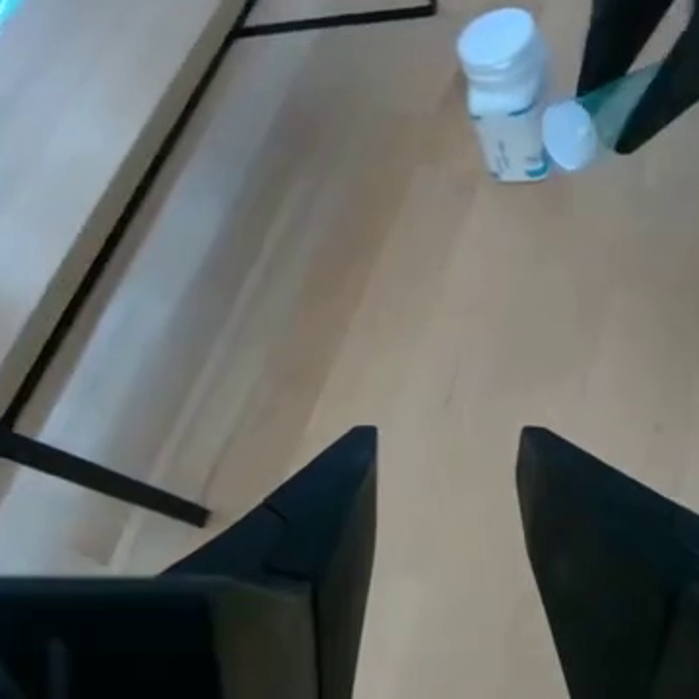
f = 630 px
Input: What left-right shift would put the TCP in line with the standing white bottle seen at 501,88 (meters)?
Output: right: 0.05 m
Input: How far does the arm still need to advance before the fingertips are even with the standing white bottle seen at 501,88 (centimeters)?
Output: 25 cm
